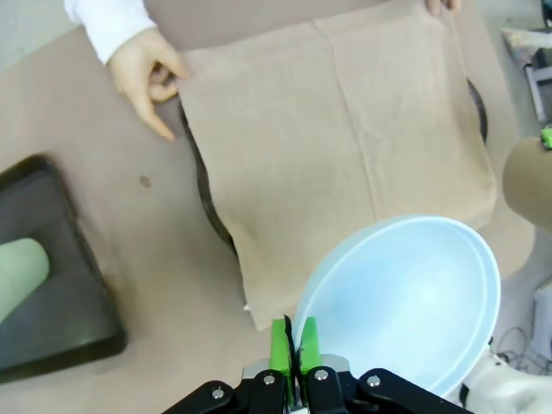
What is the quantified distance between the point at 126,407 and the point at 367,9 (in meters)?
0.702

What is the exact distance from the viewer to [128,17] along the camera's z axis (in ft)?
1.012

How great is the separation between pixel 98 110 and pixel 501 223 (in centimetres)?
64.0

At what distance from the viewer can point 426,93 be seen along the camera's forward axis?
1.429ft

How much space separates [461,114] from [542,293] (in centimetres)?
195.2

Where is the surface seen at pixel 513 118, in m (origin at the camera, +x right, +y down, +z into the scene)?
(0.408, -0.155, 0.473)

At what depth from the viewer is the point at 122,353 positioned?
1.394ft

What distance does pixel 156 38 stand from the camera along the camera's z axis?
33.0 cm

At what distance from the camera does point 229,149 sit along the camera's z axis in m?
0.400

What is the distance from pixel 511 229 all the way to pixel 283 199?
416 millimetres

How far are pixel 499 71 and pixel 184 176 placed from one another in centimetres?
53.2

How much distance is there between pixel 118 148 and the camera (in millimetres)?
393

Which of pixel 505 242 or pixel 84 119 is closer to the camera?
pixel 84 119

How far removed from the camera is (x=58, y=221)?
38.6cm

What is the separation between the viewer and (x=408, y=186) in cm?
44.5

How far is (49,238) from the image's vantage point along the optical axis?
0.386 meters

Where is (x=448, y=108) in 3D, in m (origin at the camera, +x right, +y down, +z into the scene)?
(0.253, -0.146, 0.442)

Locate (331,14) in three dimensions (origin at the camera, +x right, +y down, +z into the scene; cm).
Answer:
(7.6, -26.3, 41.0)

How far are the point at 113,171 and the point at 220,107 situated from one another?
157 millimetres

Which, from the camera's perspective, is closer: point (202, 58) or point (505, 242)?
point (202, 58)

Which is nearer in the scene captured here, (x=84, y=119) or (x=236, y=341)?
(x=84, y=119)
